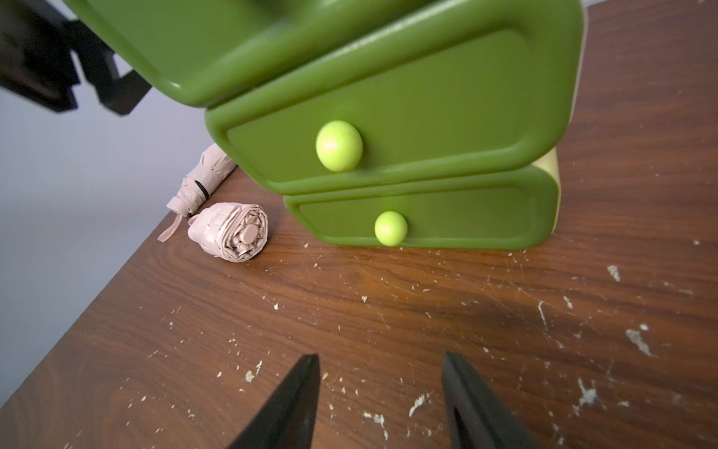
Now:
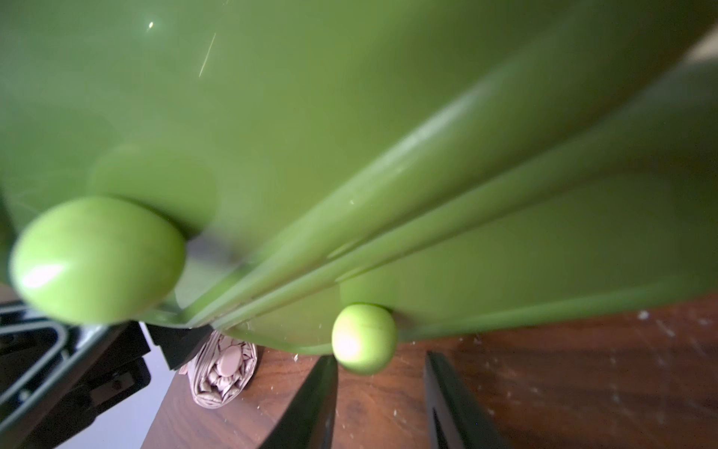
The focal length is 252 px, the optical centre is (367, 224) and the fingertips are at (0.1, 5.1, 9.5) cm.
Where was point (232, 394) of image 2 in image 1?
[245, 257]
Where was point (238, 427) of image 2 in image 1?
[244, 280]
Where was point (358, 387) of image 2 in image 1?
[358, 265]
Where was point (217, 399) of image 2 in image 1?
[235, 255]
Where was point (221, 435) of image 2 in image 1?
[222, 283]
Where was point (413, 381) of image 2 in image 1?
[397, 267]
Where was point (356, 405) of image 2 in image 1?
[356, 274]
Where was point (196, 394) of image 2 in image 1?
[221, 246]
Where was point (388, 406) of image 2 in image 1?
[378, 276]
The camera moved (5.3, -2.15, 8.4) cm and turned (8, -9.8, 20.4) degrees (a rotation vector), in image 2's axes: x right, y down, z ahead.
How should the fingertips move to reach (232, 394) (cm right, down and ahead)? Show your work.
In image 1: (245, 257)
Lens distortion: small
With the camera's turn undone = (245, 257) rotated by (-8, 9.8, -20.4) degrees = (315, 323)
Parallax in x = 315 − 232 = 83 px
Pixels from centre = 315 − 367 = -52 px
Depth = (focal length × move right − pixels from centre × move ahead) / parallax = (252 × 5.3 − (-52) × 8.4) / 83 = (1335.6 − (-436.8)) / 83 = 1772.4 / 83 = 21.4 cm
Right of the camera ≈ -11.6 cm
Down from the camera ≈ 13.5 cm
Offset = (right, down, depth) − fingertips = (-11.6, 13.5, 21.4) − (0.1, 5.1, 9.5) = (-11.7, 8.4, 11.9) cm
Between the fingers? no
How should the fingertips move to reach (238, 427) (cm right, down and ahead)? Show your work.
In image 1: (244, 280)
Lens distortion: small
With the camera's turn undone = (244, 280) rotated by (-8, 9.8, -20.4) degrees = (321, 346)
Parallax in x = 321 − 238 = 83 px
Pixels from centre = 321 − 367 = -46 px
Depth = (focal length × move right − pixels from centre × move ahead) / parallax = (252 × 5.3 − (-46) × 8.4) / 83 = (1335.6 − (-386.4)) / 83 = 1722 / 83 = 20.7 cm
Right of the camera ≈ -10.7 cm
Down from the camera ≈ 15.6 cm
Offset = (right, down, depth) − fingertips = (-10.7, 15.6, 20.7) − (0.1, 5.1, 9.5) = (-10.8, 10.5, 11.2) cm
Between the fingers? no
